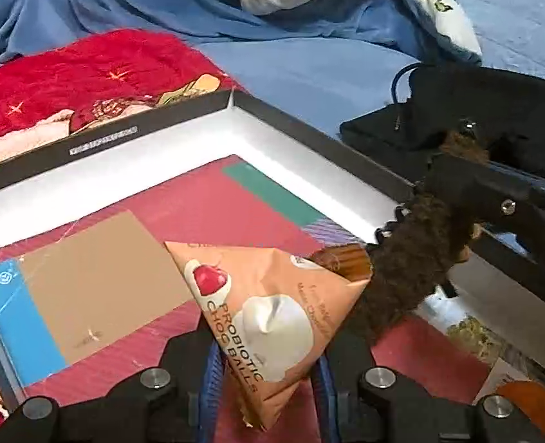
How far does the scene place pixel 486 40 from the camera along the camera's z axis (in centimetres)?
67.4

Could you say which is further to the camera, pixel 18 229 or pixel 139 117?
pixel 139 117

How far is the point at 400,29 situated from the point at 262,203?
641 mm

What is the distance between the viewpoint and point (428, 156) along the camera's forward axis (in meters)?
0.327

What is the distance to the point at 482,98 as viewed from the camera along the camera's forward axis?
33.6 centimetres

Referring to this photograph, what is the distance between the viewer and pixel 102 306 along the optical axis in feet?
0.533

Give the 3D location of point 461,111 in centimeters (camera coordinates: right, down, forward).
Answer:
(18.2, -10.4, 33.7)

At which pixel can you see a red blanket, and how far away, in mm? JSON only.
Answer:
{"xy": [6, 107], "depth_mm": 314}

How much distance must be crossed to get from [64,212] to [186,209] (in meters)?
0.071

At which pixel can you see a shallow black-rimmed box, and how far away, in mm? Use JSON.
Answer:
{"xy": [109, 145], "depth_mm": 228}

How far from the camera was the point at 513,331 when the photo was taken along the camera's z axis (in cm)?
16.9

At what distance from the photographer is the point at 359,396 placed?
2.94 inches

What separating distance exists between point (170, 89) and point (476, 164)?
31.2 cm

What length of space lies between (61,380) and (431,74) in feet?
1.353

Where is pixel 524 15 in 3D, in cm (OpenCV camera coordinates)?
(50.8, -39.9, 58.5)

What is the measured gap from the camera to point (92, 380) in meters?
0.135

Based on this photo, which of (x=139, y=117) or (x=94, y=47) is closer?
(x=139, y=117)

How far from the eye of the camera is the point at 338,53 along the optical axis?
589mm

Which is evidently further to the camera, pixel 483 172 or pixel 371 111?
pixel 371 111
